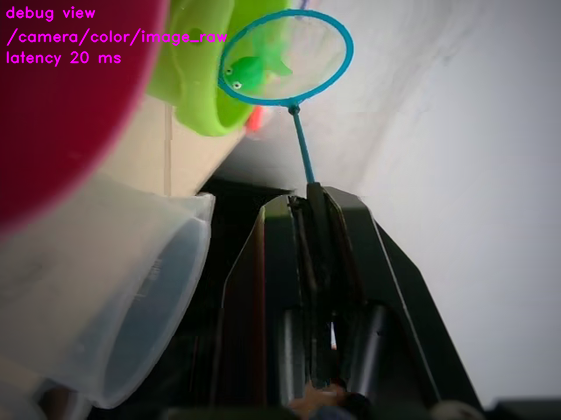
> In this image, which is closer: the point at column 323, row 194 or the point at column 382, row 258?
the point at column 382, row 258
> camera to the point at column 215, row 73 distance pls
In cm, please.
about 17.4 cm
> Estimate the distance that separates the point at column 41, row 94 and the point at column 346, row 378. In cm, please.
about 12.6 cm
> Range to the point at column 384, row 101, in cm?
about 78.8 cm
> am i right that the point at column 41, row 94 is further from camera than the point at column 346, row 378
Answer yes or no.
yes
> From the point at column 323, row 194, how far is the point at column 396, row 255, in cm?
about 2.6 cm
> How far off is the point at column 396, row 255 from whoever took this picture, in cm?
about 6.6 cm
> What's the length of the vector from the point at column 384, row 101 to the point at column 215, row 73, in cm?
about 69.4 cm
